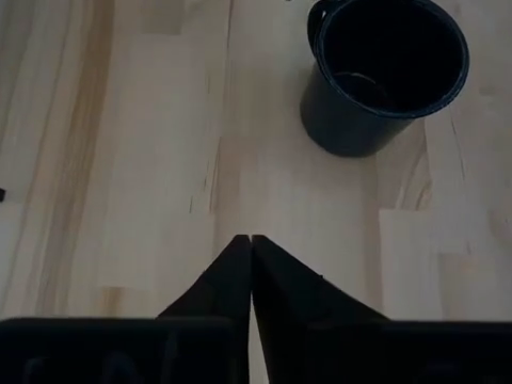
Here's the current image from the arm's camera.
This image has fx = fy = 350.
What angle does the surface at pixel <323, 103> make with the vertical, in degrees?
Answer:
5°
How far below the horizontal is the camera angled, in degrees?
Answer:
74°
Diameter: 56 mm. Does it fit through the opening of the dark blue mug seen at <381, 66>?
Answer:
yes
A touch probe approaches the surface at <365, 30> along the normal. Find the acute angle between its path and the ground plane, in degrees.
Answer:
1°
